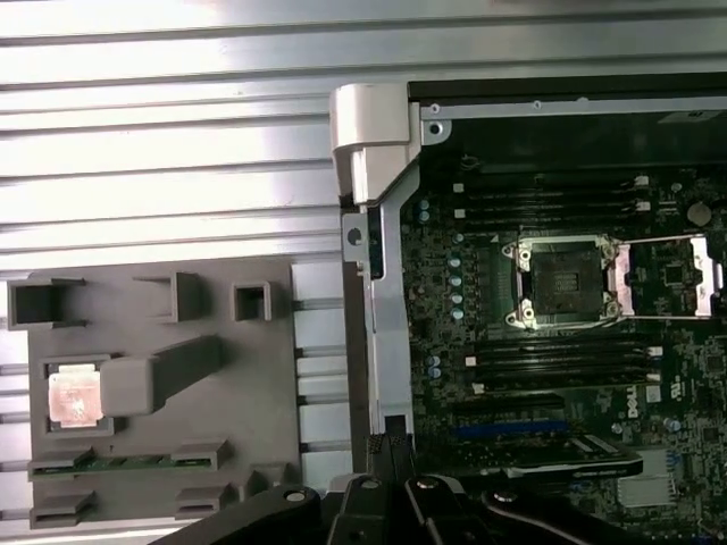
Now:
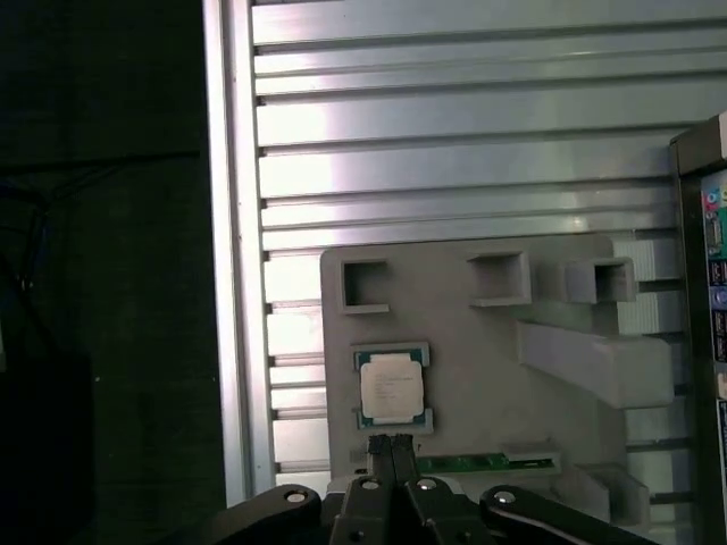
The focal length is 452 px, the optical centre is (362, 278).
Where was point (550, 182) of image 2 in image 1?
[237, 210]
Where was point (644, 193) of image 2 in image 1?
[324, 219]
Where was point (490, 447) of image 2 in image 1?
[174, 448]
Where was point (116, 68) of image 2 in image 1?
hidden
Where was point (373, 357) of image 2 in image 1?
[61, 368]
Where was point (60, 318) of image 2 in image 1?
out of view
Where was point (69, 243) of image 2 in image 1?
out of view
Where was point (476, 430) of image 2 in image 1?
[162, 433]
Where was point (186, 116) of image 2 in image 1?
hidden
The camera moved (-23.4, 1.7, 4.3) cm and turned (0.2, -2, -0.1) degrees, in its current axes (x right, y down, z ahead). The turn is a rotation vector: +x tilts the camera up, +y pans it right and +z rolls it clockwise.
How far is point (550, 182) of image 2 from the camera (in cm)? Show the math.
In image 1: (237, 210)
Lens distortion: small
Without the rotation = (237, 210) rotated by (-0.2, 2, 0.1) degrees = (254, 212)
Disparity in x = 254 - 550 = -296 px
Pixels from centre = 254 - 362 = -108 px
Depth = (focal length · move right - pixels from centre · move ahead) / disparity = (452 · (-23.4) - (-108) · 4.3) / (-296) = (-10576.8 - (-464.4)) / (-296) = -10112.4 / (-296) = 34.2 cm
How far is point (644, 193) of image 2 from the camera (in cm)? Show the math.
In image 1: (324, 219)
Lens distortion: small
Without the rotation = (324, 219) rotated by (-0.2, 2, 0.1) degrees = (340, 221)
Disparity in x = 340 - 644 = -304 px
Pixels from centre = 340 - 362 = -22 px
Depth = (focal length · move right - pixels from centre · move ahead) / disparity = (452 · (-23.4) - (-22) · 4.3) / (-304) = (-10576.8 - (-94.6)) / (-304) = -10482.2 / (-304) = 34.5 cm
